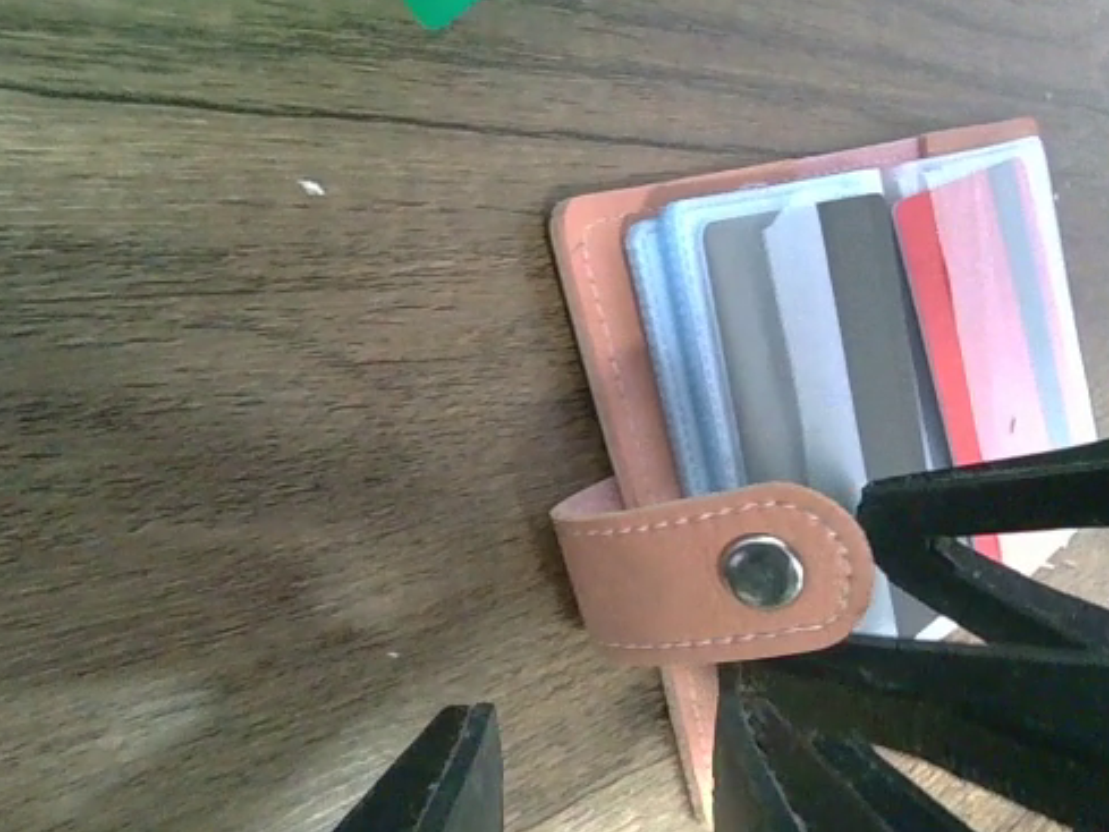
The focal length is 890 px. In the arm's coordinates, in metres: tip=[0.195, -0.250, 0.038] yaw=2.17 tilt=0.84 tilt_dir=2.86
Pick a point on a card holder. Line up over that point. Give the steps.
Card holder: pixel (599, 357)
Where the gripper would land: (458, 703)
Error right in the image: about 0.021 m
Error up in the image: about 0.048 m
Image right, in the arm's axes = (cos(yaw), sin(yaw)) = (cos(2.17), sin(2.17)) = (-0.564, 0.826)
Image up, in the arm's axes = (-sin(yaw), cos(yaw)) = (-0.826, -0.564)
Move = error right * image right + error up * image up = 0.021 * (-0.564, 0.826) + 0.048 * (-0.826, -0.564) = (-0.051, -0.010) m
Goal = tip + move = (0.195, -0.250) + (-0.051, -0.010) = (0.144, -0.260) m
Length of the move = sqrt((-0.051)^2 + (-0.010)^2) = 0.052 m
Lined up before moving (within 0.02 m)? 0.052 >= 0.02, so no
